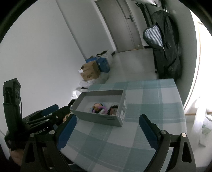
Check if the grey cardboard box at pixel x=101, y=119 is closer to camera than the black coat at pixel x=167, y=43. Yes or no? Yes
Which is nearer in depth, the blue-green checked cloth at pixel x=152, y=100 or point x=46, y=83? The blue-green checked cloth at pixel x=152, y=100
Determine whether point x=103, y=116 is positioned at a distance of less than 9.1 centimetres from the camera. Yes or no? No
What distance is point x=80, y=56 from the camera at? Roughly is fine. Roughly 1.24 metres
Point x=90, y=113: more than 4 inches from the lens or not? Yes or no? Yes
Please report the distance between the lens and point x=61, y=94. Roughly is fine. Roughly 1.00 metres
